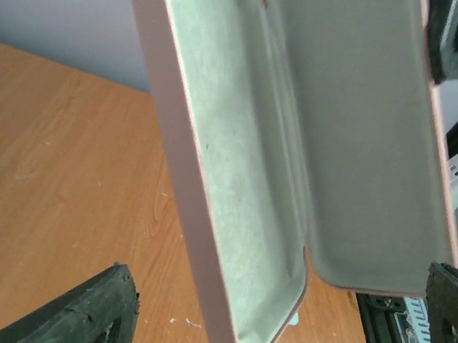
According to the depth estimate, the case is 164 millimetres from the camera.
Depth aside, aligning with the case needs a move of 8 millimetres to the right and 29 millimetres up.
